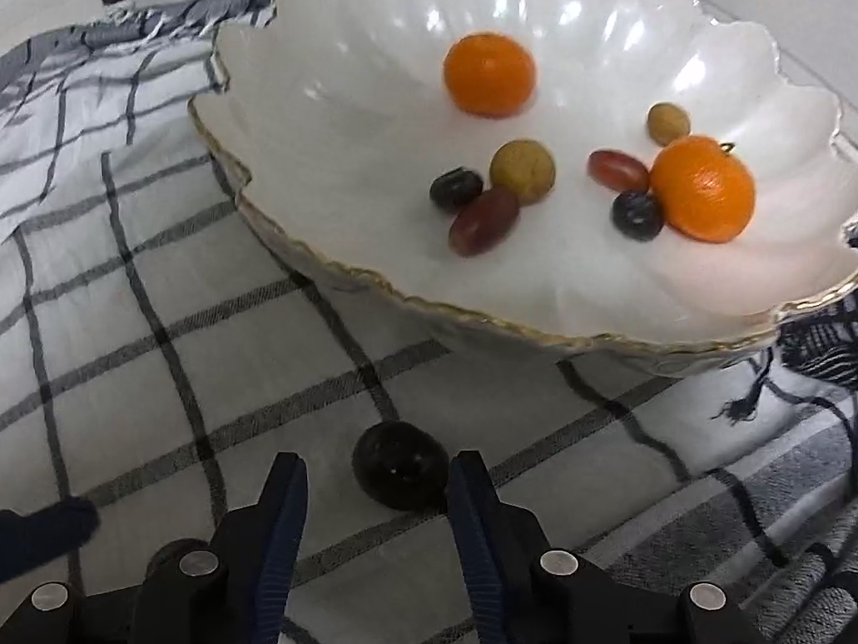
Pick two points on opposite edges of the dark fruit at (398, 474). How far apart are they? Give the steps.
Physical span ≈ 2.6 cm
Endpoints: (395, 509), (404, 422)
Apparent span = √((404 - 395)² + (509 - 422)²) = 87 px
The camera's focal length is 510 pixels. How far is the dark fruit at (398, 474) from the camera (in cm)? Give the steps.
Distance = focal length · physical span / apparent span = 510 · 2.6 / 87 = 15.2 cm
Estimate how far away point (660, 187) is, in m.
0.180
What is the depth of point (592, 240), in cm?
18.9
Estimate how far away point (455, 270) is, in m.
0.185
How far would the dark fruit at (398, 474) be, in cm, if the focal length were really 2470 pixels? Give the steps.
Distance = focal length · physical span / apparent span = 2470 · 2.6 / 87 = 73.8 cm
